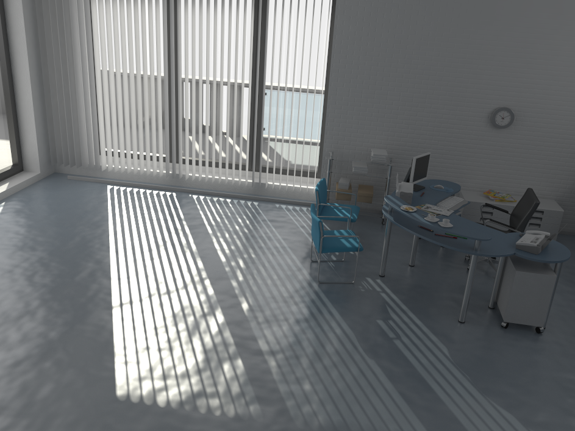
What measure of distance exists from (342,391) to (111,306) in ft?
7.51

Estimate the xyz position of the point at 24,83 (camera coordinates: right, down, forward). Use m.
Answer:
(-3.70, -1.85, 7.61)

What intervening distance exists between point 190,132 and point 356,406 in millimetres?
5462

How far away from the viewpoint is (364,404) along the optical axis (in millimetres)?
3999

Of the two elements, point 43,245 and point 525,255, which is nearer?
point 525,255

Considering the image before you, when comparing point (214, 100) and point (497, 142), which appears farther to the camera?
point (214, 100)

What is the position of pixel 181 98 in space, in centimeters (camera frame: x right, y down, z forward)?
(-151, -167, 769)

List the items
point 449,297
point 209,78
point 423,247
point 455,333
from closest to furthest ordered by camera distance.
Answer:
point 455,333
point 449,297
point 423,247
point 209,78

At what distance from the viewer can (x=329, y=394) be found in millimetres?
4082

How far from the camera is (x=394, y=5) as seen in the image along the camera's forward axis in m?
6.68

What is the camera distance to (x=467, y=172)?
7.30 m

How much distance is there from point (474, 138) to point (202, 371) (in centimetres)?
481

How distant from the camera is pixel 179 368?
14.0ft

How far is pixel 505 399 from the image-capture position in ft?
13.6

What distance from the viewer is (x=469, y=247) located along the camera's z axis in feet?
16.0

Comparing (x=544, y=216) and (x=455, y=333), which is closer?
(x=455, y=333)

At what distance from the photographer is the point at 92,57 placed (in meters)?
7.67

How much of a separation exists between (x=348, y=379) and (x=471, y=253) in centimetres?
160

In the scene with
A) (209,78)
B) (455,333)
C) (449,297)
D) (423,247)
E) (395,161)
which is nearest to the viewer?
(455,333)

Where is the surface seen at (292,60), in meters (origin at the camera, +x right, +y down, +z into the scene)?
(0.08, -2.22, 7.68)

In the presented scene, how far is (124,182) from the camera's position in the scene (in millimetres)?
8090

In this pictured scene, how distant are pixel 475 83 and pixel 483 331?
3.39 meters

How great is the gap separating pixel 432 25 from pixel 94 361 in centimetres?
541
